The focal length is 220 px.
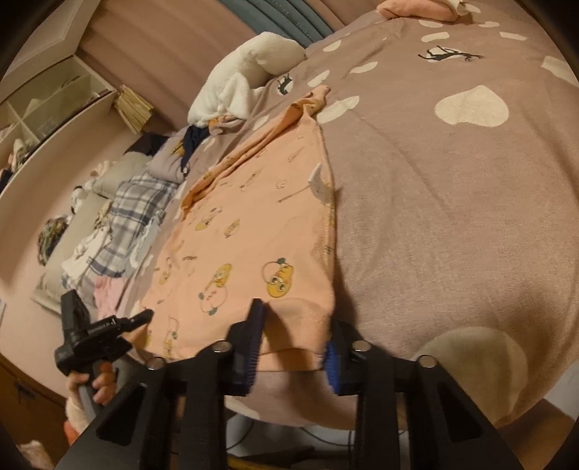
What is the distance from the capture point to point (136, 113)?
3.998ft

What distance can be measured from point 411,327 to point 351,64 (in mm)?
532

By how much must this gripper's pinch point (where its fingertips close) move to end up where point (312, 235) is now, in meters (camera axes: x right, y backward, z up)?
(0.012, -0.001, 0.044)

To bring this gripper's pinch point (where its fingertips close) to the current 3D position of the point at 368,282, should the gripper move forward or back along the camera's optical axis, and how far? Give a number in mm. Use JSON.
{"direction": "back", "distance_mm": 26}

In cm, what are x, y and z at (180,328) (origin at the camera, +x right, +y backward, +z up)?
(-10.3, -18.6, -7.6)

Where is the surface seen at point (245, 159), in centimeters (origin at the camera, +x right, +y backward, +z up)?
(-7.6, -36.0, 15.3)

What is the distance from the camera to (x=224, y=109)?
66.9 cm

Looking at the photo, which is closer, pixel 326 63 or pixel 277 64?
pixel 326 63

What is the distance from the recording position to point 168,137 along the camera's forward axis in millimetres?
1405

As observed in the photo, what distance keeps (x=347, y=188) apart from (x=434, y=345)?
0.367 ft

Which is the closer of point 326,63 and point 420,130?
point 420,130

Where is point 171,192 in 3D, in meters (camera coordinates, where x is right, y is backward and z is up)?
(-0.594, -0.996, 0.286)

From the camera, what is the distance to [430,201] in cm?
9.6

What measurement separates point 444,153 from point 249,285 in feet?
0.510

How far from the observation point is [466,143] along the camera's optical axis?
9.3cm

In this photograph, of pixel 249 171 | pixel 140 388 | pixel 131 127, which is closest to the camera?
pixel 140 388

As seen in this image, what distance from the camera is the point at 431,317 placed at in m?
0.075

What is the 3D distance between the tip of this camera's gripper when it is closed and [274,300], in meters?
0.011

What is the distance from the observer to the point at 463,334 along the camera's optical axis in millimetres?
62

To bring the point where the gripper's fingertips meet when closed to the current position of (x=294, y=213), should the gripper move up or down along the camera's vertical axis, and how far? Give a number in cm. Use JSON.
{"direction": "up", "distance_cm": 6.2}

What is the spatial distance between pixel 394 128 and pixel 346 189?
0.239 feet

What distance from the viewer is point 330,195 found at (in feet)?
0.475

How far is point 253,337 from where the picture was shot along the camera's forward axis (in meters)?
0.089

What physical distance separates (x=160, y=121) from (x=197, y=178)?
1398 millimetres

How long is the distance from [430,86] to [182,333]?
34.1 cm

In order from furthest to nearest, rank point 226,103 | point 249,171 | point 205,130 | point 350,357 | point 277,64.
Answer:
point 205,130 → point 226,103 → point 277,64 → point 249,171 → point 350,357

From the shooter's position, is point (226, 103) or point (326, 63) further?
point (226, 103)
